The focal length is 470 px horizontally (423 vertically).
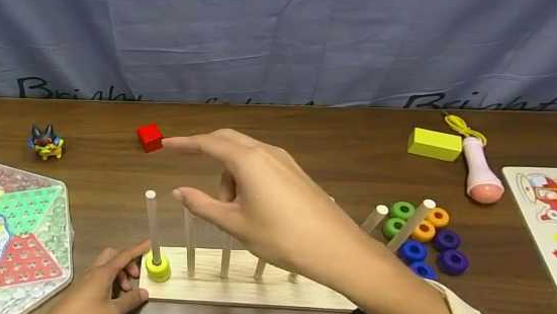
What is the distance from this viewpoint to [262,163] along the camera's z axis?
321mm

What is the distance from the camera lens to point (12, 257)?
54.3 centimetres

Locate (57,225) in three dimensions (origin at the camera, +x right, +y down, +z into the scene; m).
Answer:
(-0.284, 0.102, 0.580)

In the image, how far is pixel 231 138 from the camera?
35.3 cm

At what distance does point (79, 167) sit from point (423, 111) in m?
0.535

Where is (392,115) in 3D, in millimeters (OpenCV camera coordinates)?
(168, -71, 796)

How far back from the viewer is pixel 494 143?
2.545 ft

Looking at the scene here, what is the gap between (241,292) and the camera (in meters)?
0.572

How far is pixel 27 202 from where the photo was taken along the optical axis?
23.15 inches

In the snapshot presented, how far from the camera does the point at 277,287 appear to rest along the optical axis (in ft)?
1.902

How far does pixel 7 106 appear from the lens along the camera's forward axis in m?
0.711

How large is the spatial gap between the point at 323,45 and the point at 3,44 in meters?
0.459

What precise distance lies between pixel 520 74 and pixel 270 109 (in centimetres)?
35.4

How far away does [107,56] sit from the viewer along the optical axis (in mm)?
649

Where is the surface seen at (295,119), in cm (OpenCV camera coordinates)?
(2.5, -6.5, 77.6)
